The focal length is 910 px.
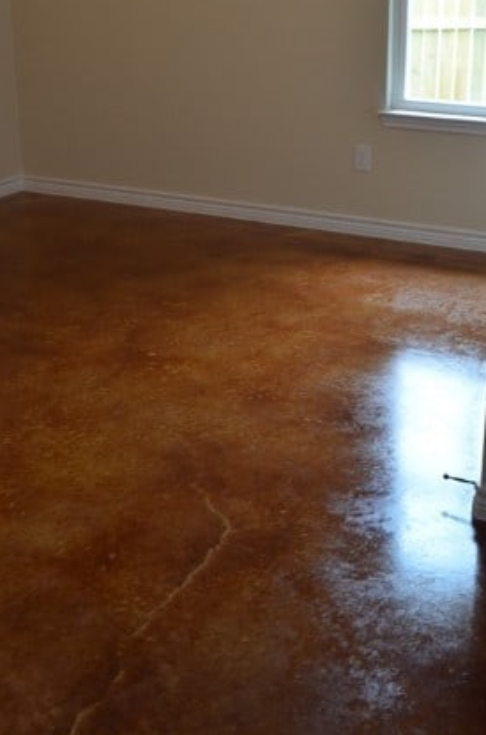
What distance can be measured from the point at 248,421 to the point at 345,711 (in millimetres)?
1187

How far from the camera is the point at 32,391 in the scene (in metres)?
3.15

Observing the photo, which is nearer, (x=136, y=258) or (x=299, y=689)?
(x=299, y=689)

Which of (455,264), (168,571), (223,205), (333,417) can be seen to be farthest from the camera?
(223,205)

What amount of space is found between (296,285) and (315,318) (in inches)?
15.7

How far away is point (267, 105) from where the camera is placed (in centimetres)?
471

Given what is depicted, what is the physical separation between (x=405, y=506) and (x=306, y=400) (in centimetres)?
66

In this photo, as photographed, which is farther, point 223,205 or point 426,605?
point 223,205

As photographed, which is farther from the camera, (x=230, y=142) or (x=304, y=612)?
(x=230, y=142)

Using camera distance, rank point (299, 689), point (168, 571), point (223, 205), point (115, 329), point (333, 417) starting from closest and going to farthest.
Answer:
point (299, 689)
point (168, 571)
point (333, 417)
point (115, 329)
point (223, 205)

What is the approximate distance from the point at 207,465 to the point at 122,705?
0.89 m

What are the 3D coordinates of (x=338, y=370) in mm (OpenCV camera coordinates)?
(339, 7, 3234)

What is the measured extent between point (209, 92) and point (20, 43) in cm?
128

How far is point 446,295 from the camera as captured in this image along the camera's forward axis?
3911 mm

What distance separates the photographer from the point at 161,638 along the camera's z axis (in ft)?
6.69

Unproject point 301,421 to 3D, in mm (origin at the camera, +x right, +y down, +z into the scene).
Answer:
(185, 165, 2896)

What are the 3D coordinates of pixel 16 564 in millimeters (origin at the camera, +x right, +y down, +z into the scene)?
(-534, 460, 2302)

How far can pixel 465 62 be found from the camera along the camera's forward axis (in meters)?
4.21

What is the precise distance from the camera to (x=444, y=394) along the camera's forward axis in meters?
3.05

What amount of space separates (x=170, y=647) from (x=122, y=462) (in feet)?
2.59

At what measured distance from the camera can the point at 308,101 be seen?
181 inches

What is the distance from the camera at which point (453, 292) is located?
394 cm

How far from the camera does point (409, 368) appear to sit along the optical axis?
3.24 meters
